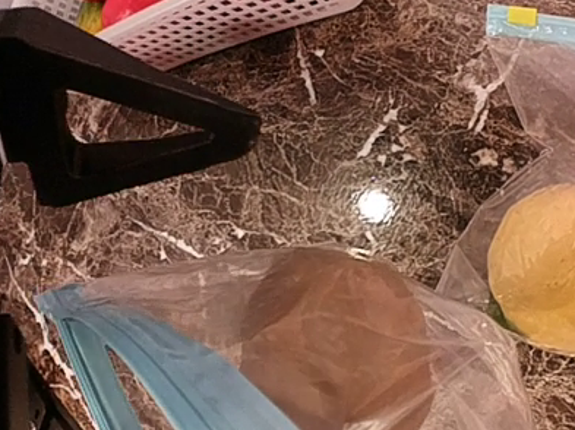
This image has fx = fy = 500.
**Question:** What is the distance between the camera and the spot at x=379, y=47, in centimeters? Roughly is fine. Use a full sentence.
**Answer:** Measured from the camera, the spot at x=379, y=47 is 32 cm away.

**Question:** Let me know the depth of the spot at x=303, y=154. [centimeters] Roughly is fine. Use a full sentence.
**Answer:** From the viewpoint of this photo, the spot at x=303, y=154 is 33 cm away.

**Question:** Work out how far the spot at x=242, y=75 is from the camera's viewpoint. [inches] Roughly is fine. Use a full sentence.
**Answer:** In this image, the depth of the spot at x=242, y=75 is roughly 15 in.

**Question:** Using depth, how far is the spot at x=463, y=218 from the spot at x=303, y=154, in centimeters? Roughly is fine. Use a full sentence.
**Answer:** In the real scene, the spot at x=463, y=218 and the spot at x=303, y=154 are separated by 12 cm, point to point.

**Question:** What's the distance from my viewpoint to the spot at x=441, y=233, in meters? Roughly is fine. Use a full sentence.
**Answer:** Seen from the camera, the spot at x=441, y=233 lies at a depth of 0.27 m.

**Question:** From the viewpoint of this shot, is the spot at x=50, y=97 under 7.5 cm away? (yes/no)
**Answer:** No.

